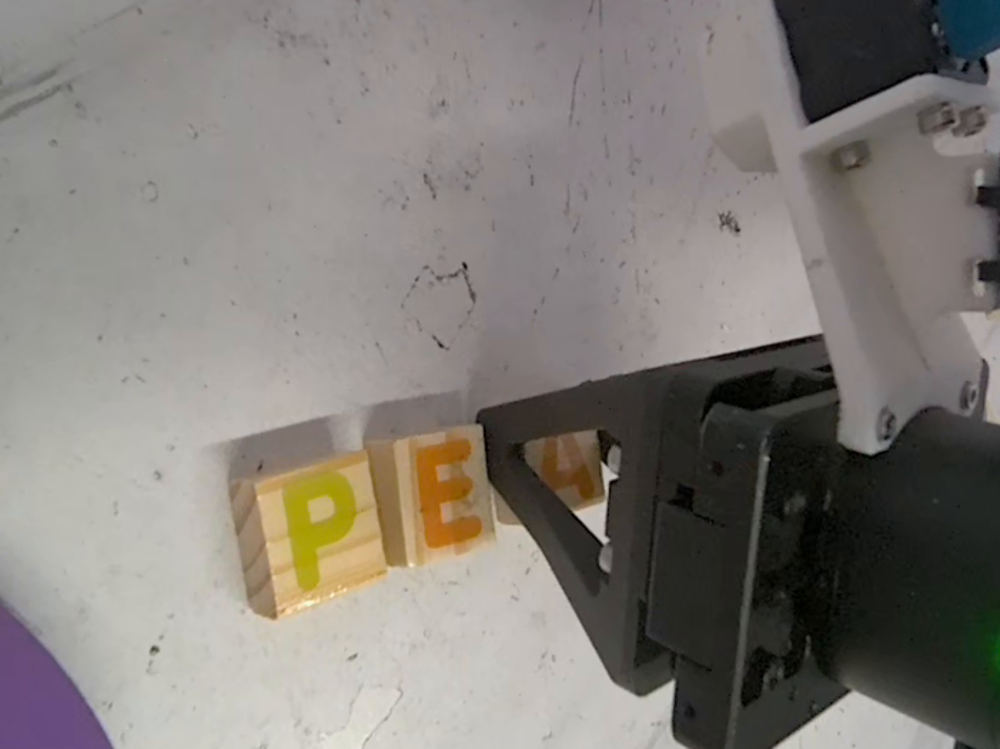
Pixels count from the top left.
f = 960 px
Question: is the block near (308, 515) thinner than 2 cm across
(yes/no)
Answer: no

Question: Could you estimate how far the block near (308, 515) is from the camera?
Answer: The block near (308, 515) lies at roughly 218 mm from the camera.

